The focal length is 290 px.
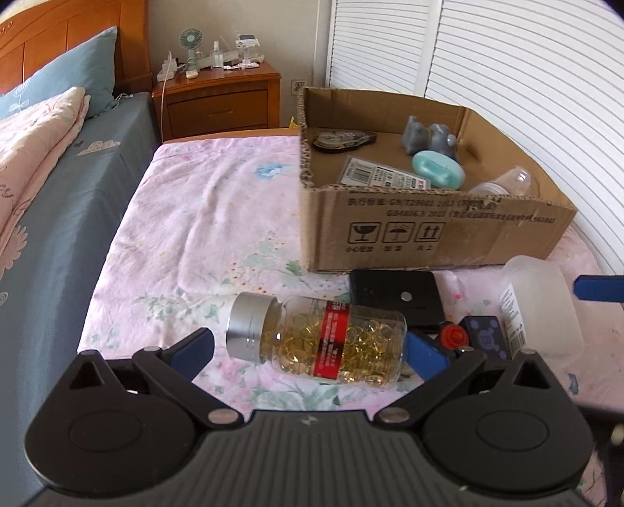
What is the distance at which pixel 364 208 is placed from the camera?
0.170 m

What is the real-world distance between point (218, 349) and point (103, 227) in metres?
0.441

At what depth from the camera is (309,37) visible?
3.719ft

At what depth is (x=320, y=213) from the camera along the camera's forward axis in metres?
0.172

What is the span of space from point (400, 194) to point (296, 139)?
24.4cm

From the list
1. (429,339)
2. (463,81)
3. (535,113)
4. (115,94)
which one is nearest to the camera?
(429,339)

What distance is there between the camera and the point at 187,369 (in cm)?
10.6

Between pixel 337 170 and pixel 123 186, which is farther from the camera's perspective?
pixel 123 186

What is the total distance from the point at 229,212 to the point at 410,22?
85.1cm

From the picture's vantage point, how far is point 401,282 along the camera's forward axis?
0.671 feet

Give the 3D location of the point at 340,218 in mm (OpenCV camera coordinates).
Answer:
(19, -26, 176)

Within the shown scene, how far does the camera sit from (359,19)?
850 millimetres

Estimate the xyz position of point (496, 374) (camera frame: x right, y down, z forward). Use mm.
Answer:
(62, 37, 77)

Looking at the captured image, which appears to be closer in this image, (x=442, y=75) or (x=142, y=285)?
(x=142, y=285)

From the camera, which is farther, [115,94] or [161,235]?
[115,94]

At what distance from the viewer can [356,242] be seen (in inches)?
7.60

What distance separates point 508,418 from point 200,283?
0.670ft

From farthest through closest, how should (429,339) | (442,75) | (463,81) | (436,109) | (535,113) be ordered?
(442,75) → (463,81) → (535,113) → (436,109) → (429,339)

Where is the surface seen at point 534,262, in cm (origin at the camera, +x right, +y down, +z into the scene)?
(17.0, 0.0, 17.1)

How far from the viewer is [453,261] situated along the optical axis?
216 mm

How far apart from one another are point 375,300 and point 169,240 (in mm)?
178

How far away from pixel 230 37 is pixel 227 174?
3.973 ft

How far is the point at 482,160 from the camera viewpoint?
0.332 m
